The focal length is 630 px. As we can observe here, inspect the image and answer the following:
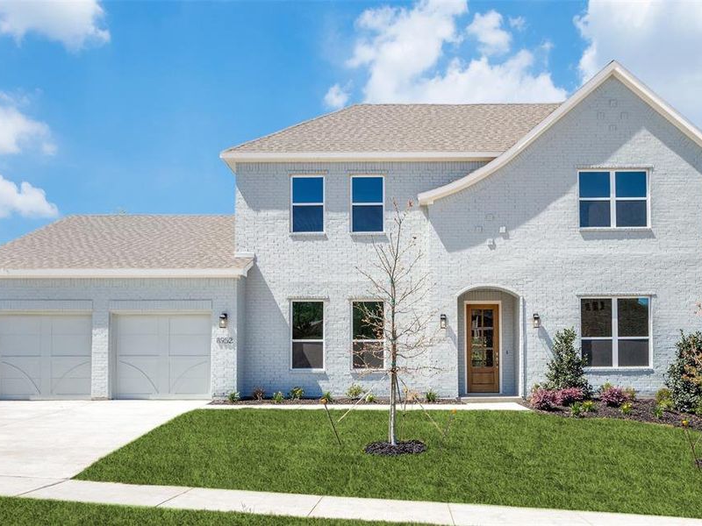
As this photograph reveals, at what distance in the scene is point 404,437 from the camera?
11.7 m

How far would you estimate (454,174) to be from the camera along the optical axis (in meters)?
17.8

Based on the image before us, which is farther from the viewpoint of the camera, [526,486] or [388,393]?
[388,393]

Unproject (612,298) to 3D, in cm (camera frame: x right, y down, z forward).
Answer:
(698, 95, 1685)

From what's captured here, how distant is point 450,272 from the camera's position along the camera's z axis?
55.3ft

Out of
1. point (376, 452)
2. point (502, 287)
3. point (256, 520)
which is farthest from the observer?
point (502, 287)

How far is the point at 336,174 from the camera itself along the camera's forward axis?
17815mm

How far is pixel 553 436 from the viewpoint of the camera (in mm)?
11945

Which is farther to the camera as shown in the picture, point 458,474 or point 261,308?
point 261,308

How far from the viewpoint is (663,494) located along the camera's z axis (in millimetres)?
8677

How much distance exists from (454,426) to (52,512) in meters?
7.52

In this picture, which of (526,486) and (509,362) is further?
(509,362)

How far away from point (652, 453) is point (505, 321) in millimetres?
6793

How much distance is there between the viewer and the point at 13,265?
56.5ft

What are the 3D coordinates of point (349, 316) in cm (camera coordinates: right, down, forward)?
(-4, 149, 1755)

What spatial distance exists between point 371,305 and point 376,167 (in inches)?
153

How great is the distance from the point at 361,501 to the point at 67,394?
12.0 metres

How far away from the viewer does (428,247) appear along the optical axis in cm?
1703

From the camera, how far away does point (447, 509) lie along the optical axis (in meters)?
7.88

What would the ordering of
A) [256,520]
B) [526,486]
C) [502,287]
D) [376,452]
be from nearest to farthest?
1. [256,520]
2. [526,486]
3. [376,452]
4. [502,287]

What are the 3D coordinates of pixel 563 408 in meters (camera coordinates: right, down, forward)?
(4.98, 3.42, 14.81)

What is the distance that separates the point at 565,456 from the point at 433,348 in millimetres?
6387

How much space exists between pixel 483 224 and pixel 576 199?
2.59 metres
